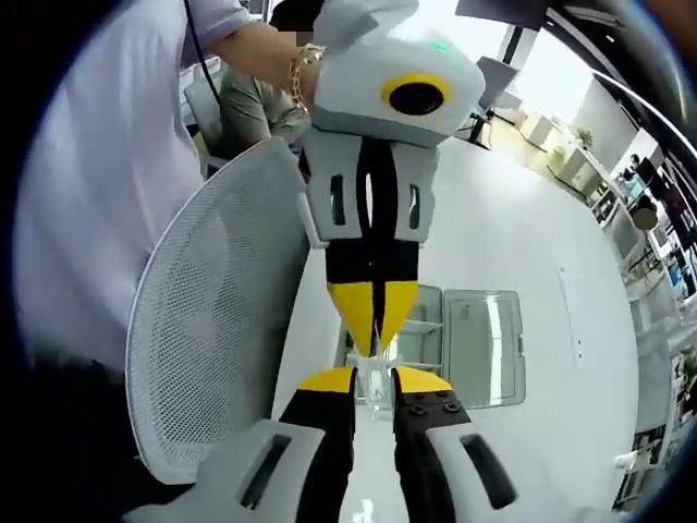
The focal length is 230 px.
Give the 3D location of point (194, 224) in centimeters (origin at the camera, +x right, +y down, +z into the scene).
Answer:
(-18.8, -4.5, 19.8)

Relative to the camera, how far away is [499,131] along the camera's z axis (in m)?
3.038

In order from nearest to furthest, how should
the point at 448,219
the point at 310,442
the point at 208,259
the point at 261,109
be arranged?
the point at 310,442 < the point at 208,259 < the point at 448,219 < the point at 261,109

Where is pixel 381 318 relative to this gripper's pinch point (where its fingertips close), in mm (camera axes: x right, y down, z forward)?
(-2, -26, -2)

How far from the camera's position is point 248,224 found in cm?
26.8

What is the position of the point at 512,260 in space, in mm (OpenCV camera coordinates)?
(314, -11, 421)

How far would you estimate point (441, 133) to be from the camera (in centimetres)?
10.2

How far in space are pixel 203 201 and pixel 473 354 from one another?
381 mm

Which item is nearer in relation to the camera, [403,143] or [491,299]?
[403,143]

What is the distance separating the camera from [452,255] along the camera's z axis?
39.9cm

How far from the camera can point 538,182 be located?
67.2 cm

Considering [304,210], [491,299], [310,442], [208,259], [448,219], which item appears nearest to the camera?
[310,442]

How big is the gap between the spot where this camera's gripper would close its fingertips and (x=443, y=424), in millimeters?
69

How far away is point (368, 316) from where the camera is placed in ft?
0.397

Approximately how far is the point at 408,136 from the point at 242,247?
0.791ft

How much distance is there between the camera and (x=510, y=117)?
324.9 centimetres

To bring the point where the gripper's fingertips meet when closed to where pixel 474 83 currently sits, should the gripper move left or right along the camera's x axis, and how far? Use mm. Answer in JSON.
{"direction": "right", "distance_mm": 33}

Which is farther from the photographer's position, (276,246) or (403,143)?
(276,246)

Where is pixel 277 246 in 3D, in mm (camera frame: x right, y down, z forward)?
(-129, -28, 318)

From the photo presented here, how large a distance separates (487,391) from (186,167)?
1.616 feet

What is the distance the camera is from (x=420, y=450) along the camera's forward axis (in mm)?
50

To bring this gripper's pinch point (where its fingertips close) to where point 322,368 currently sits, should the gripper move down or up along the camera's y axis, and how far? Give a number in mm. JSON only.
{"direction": "down", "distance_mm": 76}

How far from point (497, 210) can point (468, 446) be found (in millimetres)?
575

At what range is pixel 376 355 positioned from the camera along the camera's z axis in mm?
129

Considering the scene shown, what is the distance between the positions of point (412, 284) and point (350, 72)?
0.112m

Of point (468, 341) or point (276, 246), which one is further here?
point (276, 246)

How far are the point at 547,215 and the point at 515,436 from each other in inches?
25.45
